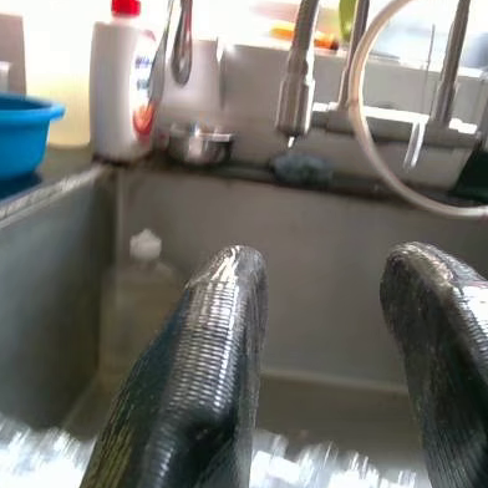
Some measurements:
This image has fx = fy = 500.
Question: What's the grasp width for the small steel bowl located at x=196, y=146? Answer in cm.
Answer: 6.4

